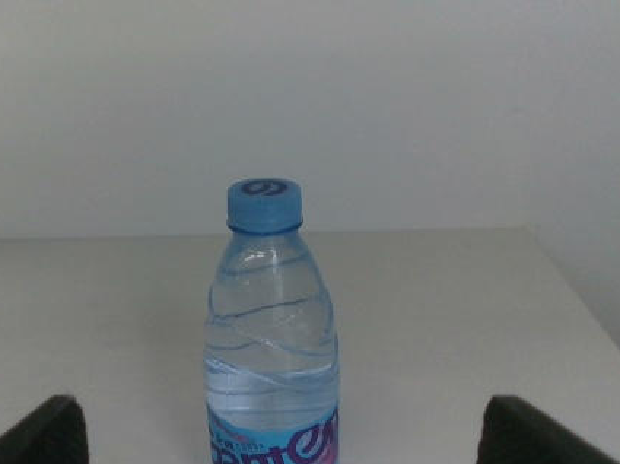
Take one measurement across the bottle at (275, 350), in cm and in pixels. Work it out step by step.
Actual size ≈ 5.9 cm
Endpoints: (204, 350), (337, 350)
Apparent size = 337 - 204 = 133 px
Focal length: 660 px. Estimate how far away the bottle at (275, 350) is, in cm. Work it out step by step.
Distance from the camera = focal length * actual size / apparent size = 660 * 5.9 / 133 = 29.3 cm
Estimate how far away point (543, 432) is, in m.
0.098
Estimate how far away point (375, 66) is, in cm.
56.6
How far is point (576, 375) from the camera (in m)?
0.414
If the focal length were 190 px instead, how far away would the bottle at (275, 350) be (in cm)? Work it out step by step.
Distance from the camera = focal length * actual size / apparent size = 190 * 5.9 / 133 = 8.4 cm
